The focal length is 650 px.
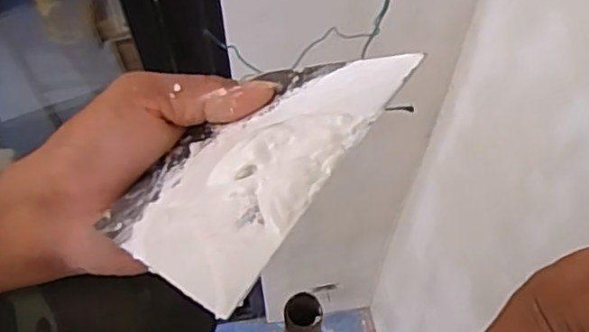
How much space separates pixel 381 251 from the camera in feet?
6.572

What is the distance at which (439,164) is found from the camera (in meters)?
1.372

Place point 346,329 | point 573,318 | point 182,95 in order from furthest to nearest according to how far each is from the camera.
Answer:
point 346,329, point 573,318, point 182,95

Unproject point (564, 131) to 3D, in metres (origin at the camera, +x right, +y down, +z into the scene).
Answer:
(0.340, -0.044, 0.823)

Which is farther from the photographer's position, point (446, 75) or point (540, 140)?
point (446, 75)

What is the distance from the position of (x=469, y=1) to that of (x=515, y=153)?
26.1cm

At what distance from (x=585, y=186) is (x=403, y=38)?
466mm

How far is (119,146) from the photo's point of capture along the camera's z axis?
0.911 ft

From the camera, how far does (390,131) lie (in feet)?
4.632

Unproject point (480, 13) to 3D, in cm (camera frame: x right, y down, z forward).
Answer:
(29.7, -24.3, 104.4)

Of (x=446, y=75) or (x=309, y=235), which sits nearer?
(x=446, y=75)

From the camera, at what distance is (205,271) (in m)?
0.225

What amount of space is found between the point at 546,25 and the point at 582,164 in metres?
0.193

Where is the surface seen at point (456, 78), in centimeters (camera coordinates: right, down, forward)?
(29.8, -16.0, 120.0)

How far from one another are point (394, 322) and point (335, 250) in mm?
282

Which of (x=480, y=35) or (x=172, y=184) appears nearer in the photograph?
(x=172, y=184)

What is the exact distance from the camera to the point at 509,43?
3.230 feet

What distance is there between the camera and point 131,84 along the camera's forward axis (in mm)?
288

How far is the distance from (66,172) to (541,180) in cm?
75.9

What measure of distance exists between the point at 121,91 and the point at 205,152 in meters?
0.045

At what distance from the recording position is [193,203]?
0.261 meters

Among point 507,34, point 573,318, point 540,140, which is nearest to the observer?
point 573,318

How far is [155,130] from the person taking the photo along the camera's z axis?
289 mm
